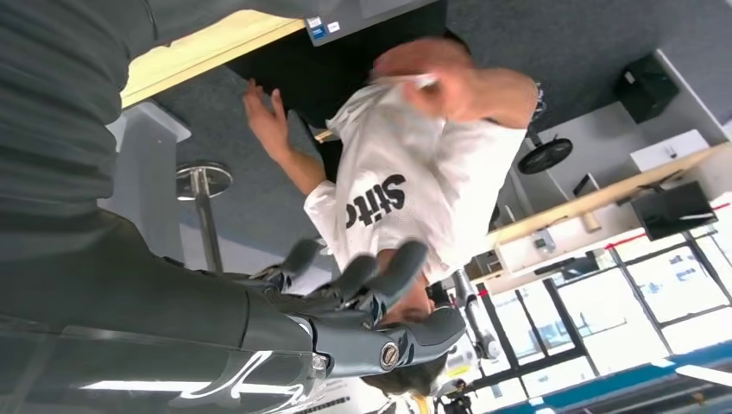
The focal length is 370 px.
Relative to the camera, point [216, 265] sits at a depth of 6 ft.
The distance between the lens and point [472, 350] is 6 ft.
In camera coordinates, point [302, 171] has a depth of 3 ft.
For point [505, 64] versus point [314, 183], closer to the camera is point [314, 183].
